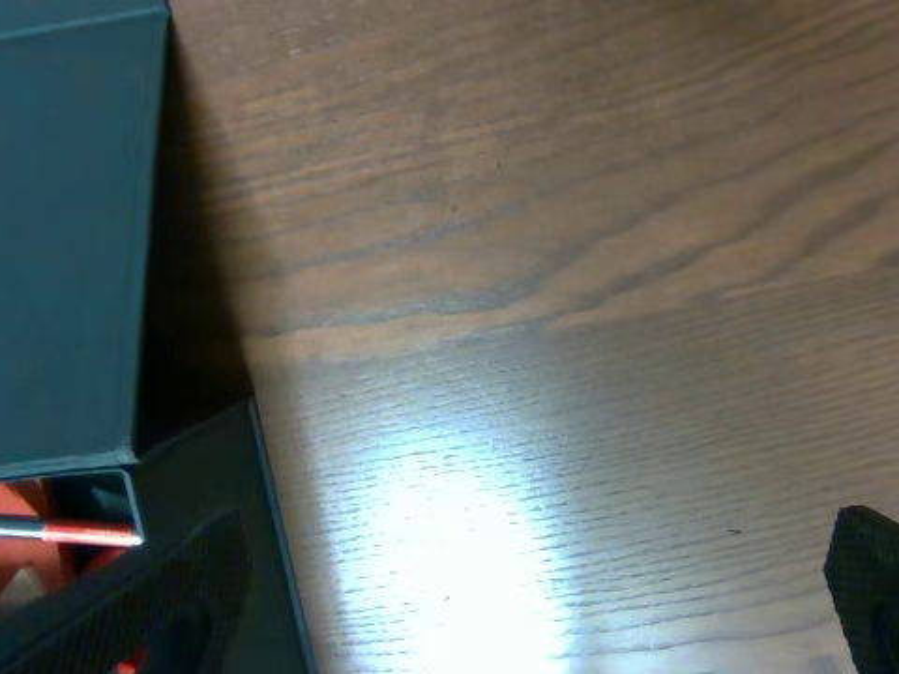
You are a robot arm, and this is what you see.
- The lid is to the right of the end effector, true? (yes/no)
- no
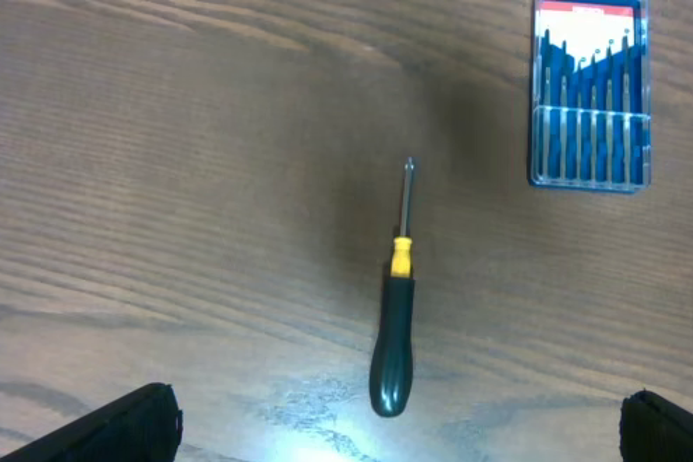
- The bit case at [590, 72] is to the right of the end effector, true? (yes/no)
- yes
